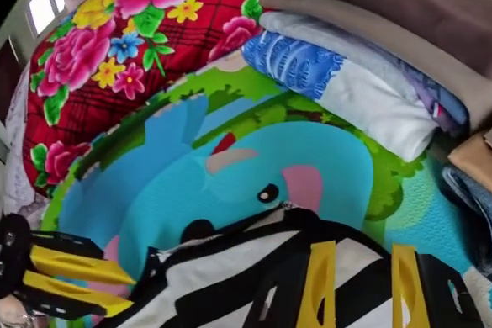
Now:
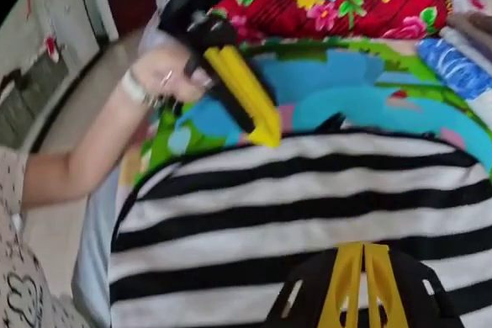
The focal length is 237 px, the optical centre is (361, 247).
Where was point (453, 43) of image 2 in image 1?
[277, 29]
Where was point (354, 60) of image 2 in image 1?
[174, 116]
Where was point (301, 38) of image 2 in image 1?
[122, 120]
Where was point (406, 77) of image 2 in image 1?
[235, 108]
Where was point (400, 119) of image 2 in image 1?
[225, 190]
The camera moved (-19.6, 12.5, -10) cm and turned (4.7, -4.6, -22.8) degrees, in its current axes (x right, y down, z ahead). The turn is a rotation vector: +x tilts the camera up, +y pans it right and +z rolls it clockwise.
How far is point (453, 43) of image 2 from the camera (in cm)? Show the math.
In image 1: (277, 29)
Lens distortion: too large to triangulate
Depth: about 43.3 cm
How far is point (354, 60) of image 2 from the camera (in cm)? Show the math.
In image 1: (174, 116)
Lens distortion: too large to triangulate
Depth: about 47.5 cm
